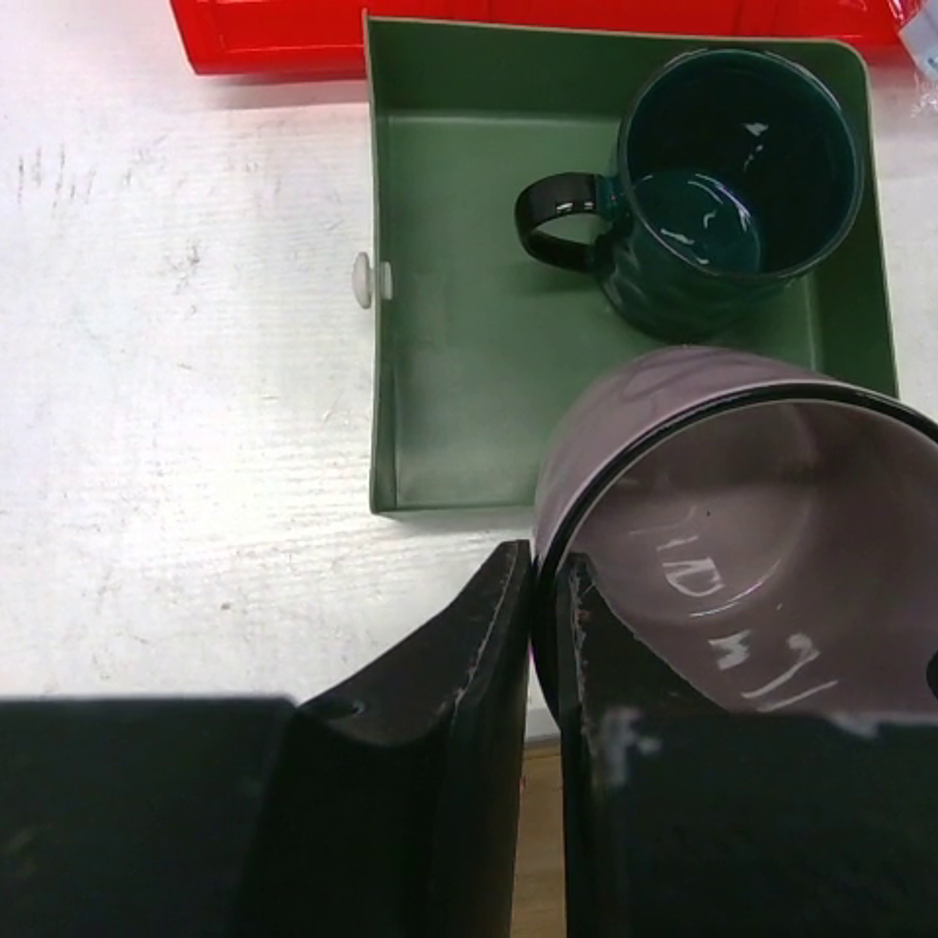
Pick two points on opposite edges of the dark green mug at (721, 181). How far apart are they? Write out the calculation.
Real span ≈ 11.1 cm
Endpoints: (602, 288), (826, 88)
Span in the image = √((826 - 602)² + (288 - 88)²) = 300 px
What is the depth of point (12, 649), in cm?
29.5
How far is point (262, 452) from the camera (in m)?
0.316
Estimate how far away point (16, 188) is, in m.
0.314
